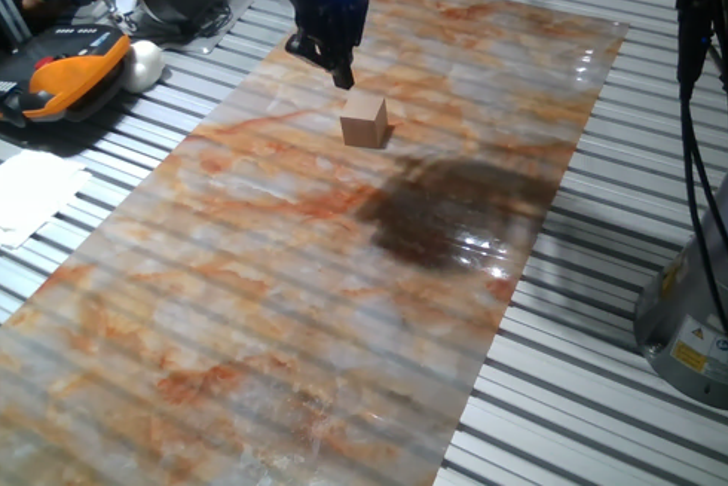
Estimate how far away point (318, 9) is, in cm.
74.2
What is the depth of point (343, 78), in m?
0.818
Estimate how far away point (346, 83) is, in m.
0.826
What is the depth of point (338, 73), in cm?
81.2
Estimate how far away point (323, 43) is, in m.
0.784
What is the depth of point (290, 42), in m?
0.746
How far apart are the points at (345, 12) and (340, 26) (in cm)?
1.9
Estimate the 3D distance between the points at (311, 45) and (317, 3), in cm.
4.8
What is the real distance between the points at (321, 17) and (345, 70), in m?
0.081
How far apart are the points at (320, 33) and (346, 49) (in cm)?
5.2
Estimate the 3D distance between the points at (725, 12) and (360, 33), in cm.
43.4
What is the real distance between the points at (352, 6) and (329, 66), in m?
0.078
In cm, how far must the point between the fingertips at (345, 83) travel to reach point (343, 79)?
2.1
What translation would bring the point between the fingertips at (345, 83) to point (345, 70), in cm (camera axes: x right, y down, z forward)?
0.3, -1.1, -2.6
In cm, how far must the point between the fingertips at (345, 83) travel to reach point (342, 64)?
3.7
